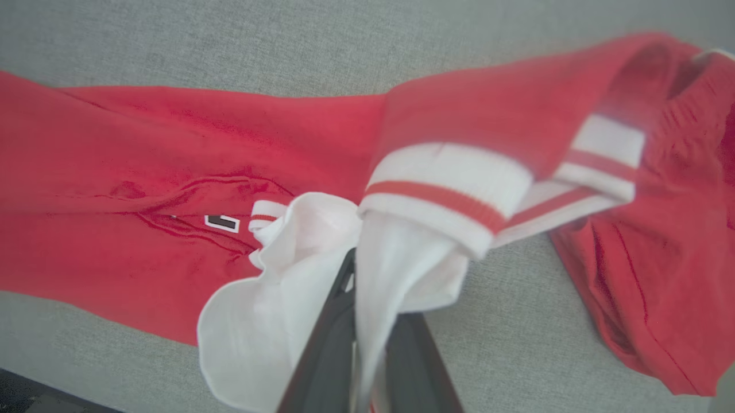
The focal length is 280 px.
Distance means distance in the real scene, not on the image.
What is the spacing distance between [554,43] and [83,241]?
313 mm

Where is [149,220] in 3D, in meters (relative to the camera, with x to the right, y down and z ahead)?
(-0.120, 0.009, 0.154)

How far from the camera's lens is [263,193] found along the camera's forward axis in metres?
0.151

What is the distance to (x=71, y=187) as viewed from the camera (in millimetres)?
149

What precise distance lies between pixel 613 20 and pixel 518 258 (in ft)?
0.600

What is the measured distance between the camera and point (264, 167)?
0.495ft

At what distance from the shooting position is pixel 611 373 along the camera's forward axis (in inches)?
6.69

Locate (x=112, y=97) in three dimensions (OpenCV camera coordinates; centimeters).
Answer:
(-14.2, -5.9, 15.3)

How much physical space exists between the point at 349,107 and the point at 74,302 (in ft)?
0.652

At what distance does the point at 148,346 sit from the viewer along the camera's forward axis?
6.46 inches

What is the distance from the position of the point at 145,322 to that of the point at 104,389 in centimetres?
6.0

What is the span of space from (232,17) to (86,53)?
91 mm

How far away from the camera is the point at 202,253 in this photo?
0.154 meters

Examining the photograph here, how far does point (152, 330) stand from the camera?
0.526ft

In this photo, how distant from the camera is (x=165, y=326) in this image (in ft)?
0.513

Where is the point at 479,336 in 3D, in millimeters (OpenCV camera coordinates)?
(66, 78, 166)

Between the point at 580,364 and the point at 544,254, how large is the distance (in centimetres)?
7.2

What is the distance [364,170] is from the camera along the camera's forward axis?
6.06 inches
